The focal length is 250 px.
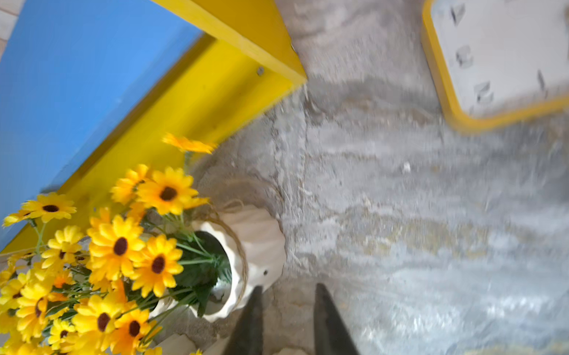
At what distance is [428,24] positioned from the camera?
16.4 cm

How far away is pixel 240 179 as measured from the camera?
0.313 metres

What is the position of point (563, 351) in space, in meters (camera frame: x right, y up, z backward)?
(0.192, -0.111, -0.171)

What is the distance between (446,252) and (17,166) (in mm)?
462

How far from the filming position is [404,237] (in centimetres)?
22.0

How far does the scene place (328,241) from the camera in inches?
10.13

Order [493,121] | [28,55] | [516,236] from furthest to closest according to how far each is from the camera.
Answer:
[28,55] → [516,236] → [493,121]

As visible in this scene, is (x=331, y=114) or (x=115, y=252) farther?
(x=331, y=114)

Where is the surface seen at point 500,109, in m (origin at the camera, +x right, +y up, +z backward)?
(0.143, 0.042, -0.155)

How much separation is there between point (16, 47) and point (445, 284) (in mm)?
509

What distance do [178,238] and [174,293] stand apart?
0.050 m

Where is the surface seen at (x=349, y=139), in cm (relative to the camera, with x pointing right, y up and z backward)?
(6.5, 3.5, -23.9)

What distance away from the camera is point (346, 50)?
0.763ft

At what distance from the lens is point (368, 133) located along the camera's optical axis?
0.229 meters

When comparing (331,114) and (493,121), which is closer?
(493,121)

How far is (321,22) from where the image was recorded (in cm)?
24.3

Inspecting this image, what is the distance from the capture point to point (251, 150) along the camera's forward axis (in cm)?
30.1

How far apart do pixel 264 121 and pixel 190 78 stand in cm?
13.2

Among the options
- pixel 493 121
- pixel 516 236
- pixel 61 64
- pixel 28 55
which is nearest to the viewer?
pixel 493 121

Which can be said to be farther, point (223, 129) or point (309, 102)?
point (223, 129)

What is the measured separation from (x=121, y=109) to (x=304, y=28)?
0.189 m

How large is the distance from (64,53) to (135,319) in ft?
0.746

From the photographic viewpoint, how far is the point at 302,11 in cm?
25.3
